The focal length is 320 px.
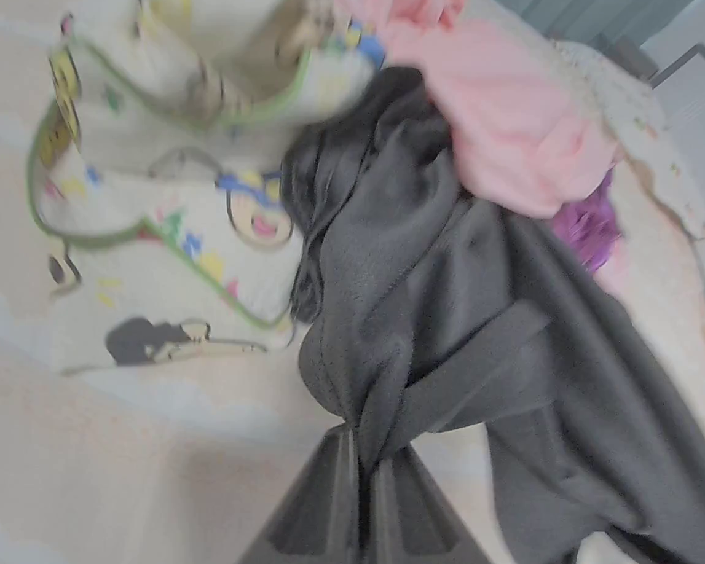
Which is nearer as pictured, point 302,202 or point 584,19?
point 302,202

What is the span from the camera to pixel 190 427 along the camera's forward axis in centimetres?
10.3

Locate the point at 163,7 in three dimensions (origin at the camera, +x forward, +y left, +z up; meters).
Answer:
(0.059, 0.051, 0.071)

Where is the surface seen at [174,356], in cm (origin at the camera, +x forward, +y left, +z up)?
(10.7, 6.5, -2.7)

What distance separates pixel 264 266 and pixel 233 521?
9.6 centimetres

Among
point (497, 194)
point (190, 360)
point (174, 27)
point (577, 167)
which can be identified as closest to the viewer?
point (174, 27)

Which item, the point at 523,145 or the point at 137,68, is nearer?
the point at 137,68

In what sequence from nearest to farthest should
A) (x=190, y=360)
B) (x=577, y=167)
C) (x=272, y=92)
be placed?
(x=272, y=92) → (x=190, y=360) → (x=577, y=167)

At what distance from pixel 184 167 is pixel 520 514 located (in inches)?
8.42

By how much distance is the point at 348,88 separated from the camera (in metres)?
0.114

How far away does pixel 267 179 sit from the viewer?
0.124m

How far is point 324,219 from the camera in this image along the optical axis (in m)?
0.126

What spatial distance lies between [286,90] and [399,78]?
61 millimetres

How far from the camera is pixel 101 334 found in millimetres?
95

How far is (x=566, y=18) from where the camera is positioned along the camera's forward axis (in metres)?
0.953

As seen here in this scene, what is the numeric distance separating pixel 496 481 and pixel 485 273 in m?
0.113

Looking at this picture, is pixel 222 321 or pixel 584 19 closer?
pixel 222 321

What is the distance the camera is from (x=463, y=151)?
0.143 metres

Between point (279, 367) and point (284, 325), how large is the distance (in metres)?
0.017

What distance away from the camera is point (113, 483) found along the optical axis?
85mm

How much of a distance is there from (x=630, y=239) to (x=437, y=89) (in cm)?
42.2

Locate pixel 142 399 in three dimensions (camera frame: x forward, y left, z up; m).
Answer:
(0.100, 0.076, -0.043)

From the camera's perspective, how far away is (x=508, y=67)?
150mm
